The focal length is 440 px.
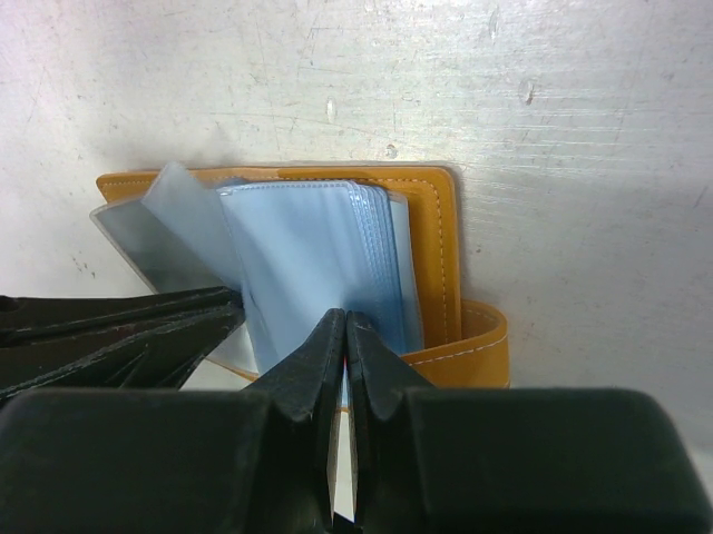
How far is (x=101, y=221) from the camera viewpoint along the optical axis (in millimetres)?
175

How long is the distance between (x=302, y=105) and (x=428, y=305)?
71mm

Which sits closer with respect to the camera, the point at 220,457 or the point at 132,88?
the point at 220,457

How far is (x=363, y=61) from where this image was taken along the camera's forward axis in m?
0.113

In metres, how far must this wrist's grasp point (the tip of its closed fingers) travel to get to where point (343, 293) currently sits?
0.009

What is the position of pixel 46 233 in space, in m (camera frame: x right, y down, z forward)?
(-0.197, -0.021, 0.278)

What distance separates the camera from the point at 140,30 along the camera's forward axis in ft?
0.493

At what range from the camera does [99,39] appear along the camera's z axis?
164mm

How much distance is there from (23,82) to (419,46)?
8.07 inches

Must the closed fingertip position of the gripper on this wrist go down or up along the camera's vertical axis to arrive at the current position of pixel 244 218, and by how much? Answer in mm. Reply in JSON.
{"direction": "up", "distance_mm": 36}

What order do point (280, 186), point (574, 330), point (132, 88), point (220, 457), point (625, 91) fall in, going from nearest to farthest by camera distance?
point (220, 457)
point (625, 91)
point (574, 330)
point (280, 186)
point (132, 88)

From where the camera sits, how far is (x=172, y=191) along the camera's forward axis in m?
0.162

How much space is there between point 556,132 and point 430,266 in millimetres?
49

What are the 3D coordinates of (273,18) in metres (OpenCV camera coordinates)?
(-0.022, -0.069, 0.121)

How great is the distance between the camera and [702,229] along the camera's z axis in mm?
90

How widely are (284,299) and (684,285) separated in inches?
4.84

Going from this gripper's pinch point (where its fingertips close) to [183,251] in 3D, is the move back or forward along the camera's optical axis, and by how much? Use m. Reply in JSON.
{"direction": "forward", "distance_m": 0.028}

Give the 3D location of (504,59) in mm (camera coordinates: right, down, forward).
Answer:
(33, -45, 95)

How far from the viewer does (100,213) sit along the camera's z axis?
173mm

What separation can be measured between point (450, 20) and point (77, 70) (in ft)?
0.532

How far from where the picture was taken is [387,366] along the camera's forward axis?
9.3 centimetres

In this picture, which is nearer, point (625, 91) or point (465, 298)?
point (625, 91)

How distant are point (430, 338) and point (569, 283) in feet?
0.154

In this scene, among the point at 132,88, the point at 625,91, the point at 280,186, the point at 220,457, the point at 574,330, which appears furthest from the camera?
the point at 132,88

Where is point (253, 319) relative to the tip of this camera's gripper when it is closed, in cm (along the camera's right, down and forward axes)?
(-3.9, 0.4, 3.2)

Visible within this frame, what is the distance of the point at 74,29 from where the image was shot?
0.555 ft

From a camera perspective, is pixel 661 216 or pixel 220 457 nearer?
pixel 220 457
